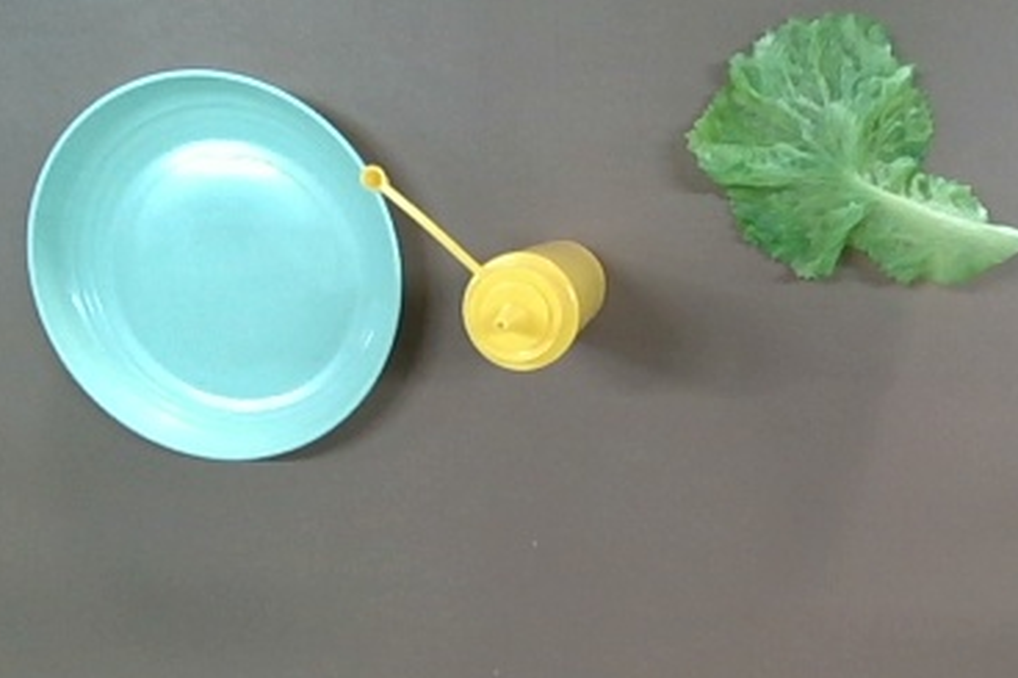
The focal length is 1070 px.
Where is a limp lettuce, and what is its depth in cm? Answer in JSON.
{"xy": [839, 150], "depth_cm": 52.7}
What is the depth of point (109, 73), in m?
0.555
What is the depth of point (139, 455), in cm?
60.7
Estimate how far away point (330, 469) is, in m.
0.602
